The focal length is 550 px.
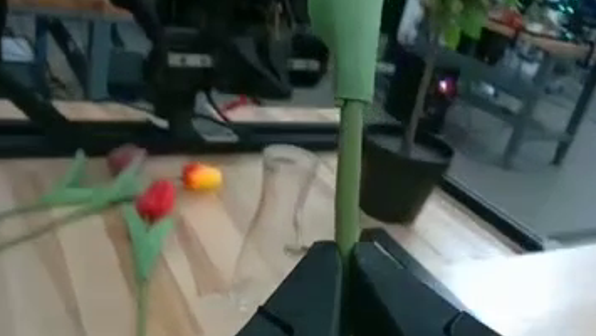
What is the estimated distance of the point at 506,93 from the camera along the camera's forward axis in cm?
375.5

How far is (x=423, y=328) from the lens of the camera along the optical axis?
2.74 inches

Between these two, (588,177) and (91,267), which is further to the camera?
(588,177)

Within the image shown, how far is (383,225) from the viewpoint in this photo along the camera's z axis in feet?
2.244

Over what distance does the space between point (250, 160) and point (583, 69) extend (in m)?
3.795

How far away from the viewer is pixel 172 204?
58.4cm

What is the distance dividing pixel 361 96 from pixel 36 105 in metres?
0.604

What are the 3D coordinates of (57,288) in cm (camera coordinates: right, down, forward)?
(-20.0, 10.0, 45.6)

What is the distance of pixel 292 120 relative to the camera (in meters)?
0.921

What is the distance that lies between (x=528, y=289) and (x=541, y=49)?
3.543m

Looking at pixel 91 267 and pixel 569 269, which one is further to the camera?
pixel 91 267

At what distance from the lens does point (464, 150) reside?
3.711m

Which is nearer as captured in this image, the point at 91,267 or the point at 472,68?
the point at 91,267

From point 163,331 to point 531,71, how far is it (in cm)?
376.7

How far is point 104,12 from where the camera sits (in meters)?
1.601

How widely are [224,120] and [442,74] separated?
11.003 feet

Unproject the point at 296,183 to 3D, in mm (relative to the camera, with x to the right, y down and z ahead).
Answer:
(-1, 13, 458)

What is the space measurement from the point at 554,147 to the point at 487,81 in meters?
0.808

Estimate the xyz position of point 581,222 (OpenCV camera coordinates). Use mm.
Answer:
(1595, 306, 3036)

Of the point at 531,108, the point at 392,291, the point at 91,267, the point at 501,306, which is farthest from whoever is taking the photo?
the point at 531,108

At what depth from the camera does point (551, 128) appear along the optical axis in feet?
12.979

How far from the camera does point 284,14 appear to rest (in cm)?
56.0

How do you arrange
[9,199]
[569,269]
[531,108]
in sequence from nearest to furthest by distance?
1. [569,269]
2. [9,199]
3. [531,108]
